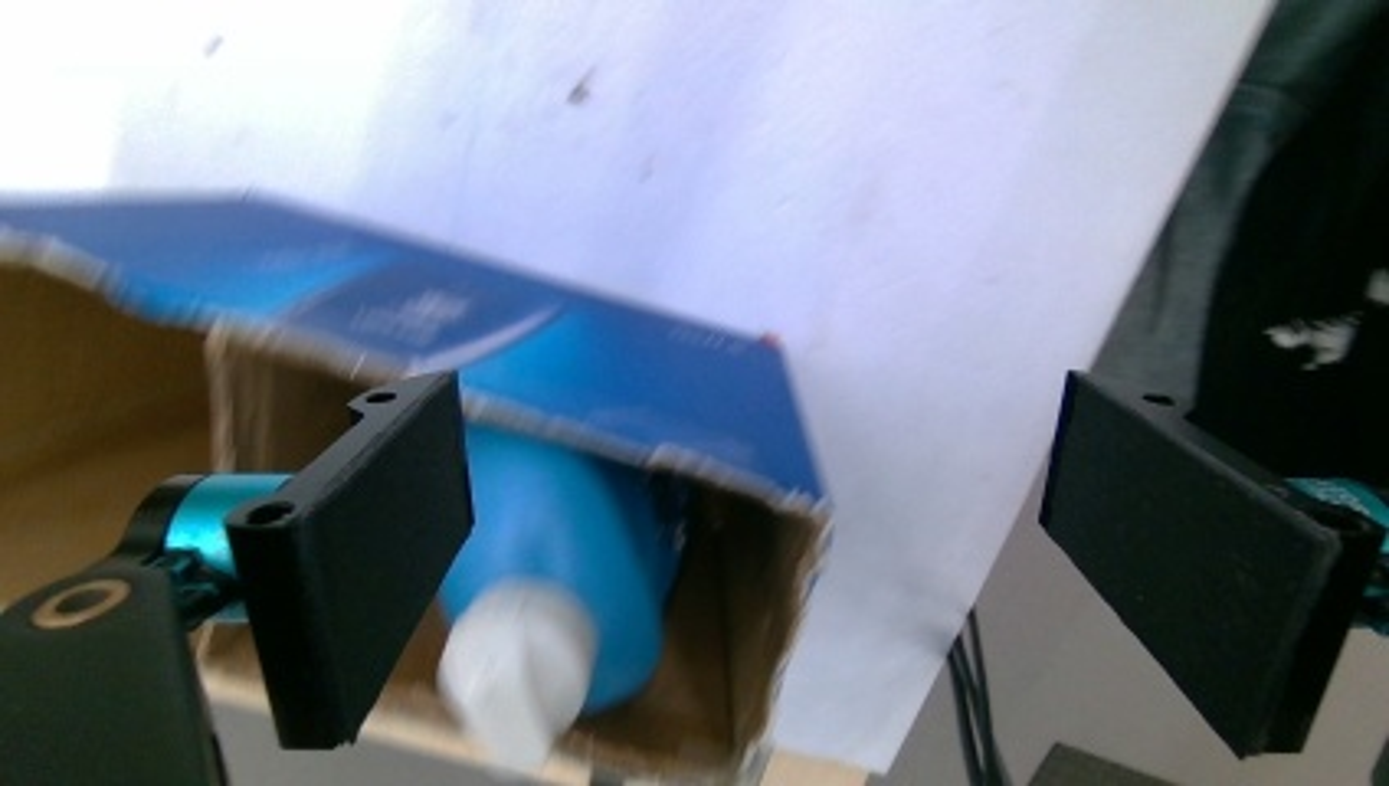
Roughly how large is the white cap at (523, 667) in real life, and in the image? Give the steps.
Physical size ≈ 3.4 cm
Endpoints: (466, 610), (575, 719)
Apparent size = sqrt((575 - 466)^2 + (719 - 610)^2) = 154 px
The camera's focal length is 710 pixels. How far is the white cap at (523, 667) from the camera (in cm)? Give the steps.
Distance from the camera = focal length * physical size / apparent size = 710 * 3.4 / 154 = 15.7 cm
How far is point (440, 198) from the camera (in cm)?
31.3
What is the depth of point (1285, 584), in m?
0.066
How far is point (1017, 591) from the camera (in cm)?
114.7
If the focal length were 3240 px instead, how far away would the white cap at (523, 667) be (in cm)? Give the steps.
Distance from the camera = focal length * physical size / apparent size = 3240 * 3.4 / 154 = 71.5 cm
